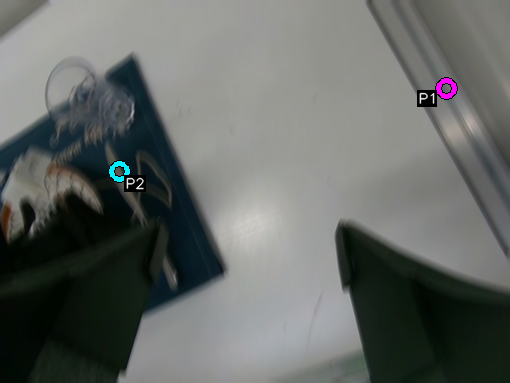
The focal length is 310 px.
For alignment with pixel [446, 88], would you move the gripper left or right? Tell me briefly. Right!
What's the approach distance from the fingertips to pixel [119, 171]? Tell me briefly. Still 9.9 in.
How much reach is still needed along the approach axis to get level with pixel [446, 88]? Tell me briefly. 10.3 in from the fingertips.
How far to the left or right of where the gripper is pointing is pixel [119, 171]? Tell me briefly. Approximately 8.6 in to the left.
